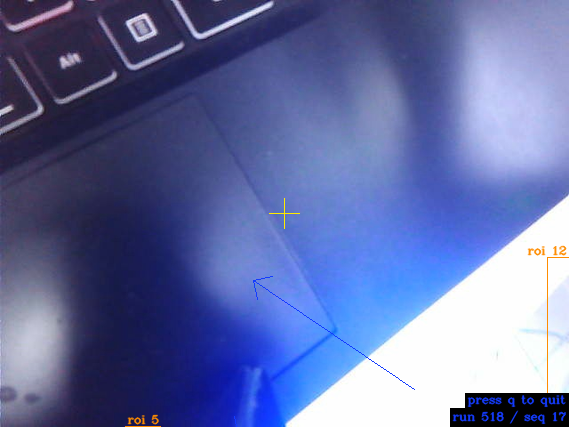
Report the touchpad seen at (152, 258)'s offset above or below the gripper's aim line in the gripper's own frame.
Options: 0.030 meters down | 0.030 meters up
0.030 meters up
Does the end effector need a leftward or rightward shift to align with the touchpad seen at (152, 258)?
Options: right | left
left
